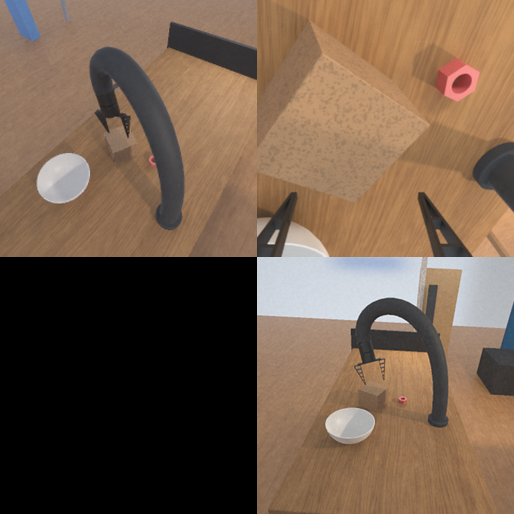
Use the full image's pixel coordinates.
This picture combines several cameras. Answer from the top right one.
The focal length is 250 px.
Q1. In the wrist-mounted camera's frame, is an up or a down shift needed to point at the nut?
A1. Up

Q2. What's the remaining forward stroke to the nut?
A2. Around 14.9 cm

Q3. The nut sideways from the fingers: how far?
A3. 12.1 cm to the right

